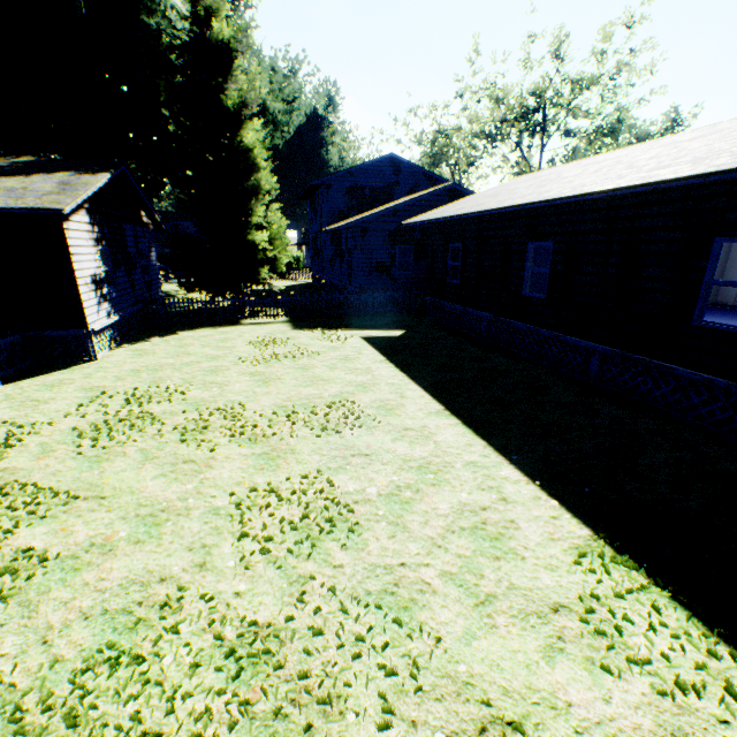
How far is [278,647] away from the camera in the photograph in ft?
11.0

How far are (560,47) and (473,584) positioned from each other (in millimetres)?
44282

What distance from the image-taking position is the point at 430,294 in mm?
18062

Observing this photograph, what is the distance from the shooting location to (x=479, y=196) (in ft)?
53.0

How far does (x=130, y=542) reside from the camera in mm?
4551

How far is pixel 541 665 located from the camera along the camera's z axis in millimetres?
3189

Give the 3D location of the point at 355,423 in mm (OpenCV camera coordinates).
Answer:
(-273, 1130, 7609)

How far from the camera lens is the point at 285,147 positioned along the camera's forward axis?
65.5 metres

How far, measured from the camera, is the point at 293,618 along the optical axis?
141 inches

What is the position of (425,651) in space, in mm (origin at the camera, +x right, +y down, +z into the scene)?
(511, 2535, 3305)

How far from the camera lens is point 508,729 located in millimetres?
2766

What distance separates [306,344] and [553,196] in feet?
29.4

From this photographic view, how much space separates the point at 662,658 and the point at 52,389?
41.5ft

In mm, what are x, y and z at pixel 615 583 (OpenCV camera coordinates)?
(2612, 2271, 3896)

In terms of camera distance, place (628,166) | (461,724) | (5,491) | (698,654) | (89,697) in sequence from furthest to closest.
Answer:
1. (628,166)
2. (5,491)
3. (698,654)
4. (89,697)
5. (461,724)

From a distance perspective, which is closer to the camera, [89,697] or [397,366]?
[89,697]

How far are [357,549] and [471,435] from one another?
3.49m

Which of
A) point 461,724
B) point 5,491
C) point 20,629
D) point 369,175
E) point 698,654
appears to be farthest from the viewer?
point 369,175

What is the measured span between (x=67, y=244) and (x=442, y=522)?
1285 cm

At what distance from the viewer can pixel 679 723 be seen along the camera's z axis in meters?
2.79

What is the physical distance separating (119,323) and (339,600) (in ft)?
48.4

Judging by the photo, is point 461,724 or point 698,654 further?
point 698,654

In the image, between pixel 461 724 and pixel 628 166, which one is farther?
pixel 628 166
